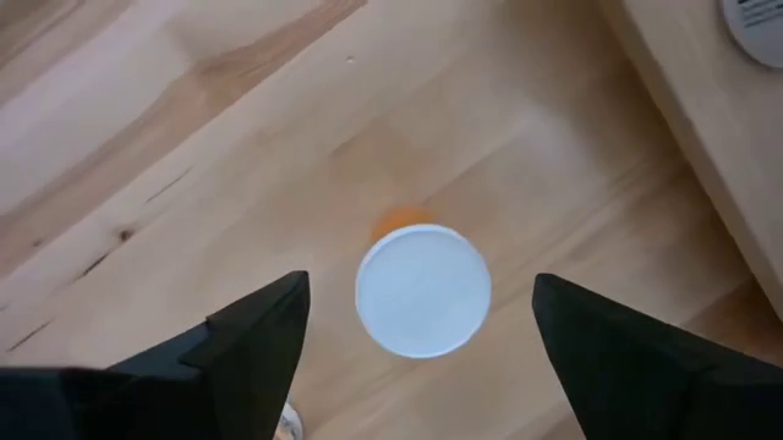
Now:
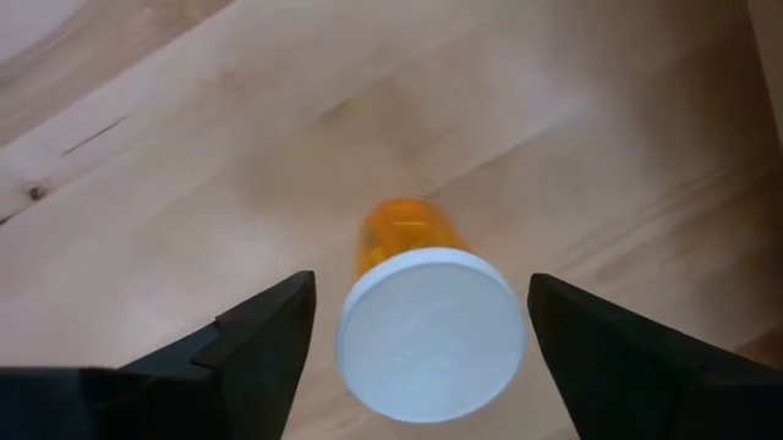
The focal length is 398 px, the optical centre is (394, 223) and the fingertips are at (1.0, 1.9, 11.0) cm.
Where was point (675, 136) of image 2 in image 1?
[608, 136]
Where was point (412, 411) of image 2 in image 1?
[416, 348]
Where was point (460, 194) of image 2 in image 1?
[446, 201]
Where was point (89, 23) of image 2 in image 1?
[163, 108]
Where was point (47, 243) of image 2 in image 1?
[132, 273]
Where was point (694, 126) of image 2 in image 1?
[621, 127]
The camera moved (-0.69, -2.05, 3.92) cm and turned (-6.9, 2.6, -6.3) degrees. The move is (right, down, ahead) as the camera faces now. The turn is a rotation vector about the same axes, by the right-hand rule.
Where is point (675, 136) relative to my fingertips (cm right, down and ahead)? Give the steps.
Same point in image 1: (608, 136)
Lens distortion: small
Corrected for the turn = (608, 136) rotated by (6.9, -2.6, 6.3) degrees = (602, 111)
Shift in x = 602 - 675 = -73 px
Pixels from centre = 602 - 394 = 208 px
Depth = (focal length * move right - pixels from centre * move ahead) / shift = (398 * (-0.69) - 208 * 3.92) / (-73) = (-274.62 - 815.36) / (-73) = -1089.98 / (-73) = 14.9 cm
Right of the camera: about 10.7 cm
Down from the camera: about -3.3 cm
From the fingertips = (right, down, depth) - fingertips = (10.7, -3.3, 14.9) - (1.0, 1.9, 11.0) = (9.7, -5.2, 3.9) cm
Is that point where the fingertips would close? no
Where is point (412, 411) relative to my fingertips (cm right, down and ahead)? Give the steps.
Same point in image 1: (416, 348)
Lens distortion: small
Corrected for the turn = (416, 348) rotated by (6.9, -2.6, 6.3) degrees = (387, 298)
Shift in y = 298 - 411 = -113 px
Pixels from centre = 298 - 223 = 75 px
Depth = (focal length * move down - pixels from centre * move ahead) / shift = (398 * (-2.05) - 75 * 3.92) / (-113) = (-815.9 - 294) / (-113) = -1109.9 / (-113) = 9.8 cm
Right of the camera = (x - centre x) * depth / focal length = (412 - 394) * 9.8 / 398 = 0.4 cm
Down from the camera = (y - centre y) * depth / focal length = (411 - 223) * 9.8 / 398 = 4.6 cm
From the fingertips = (right, down, depth) - fingertips = (0.4, 4.6, 9.8) - (1.0, 1.9, 11.0) = (-0.6, 2.7, -1.2) cm
Is that point where the fingertips would close? no
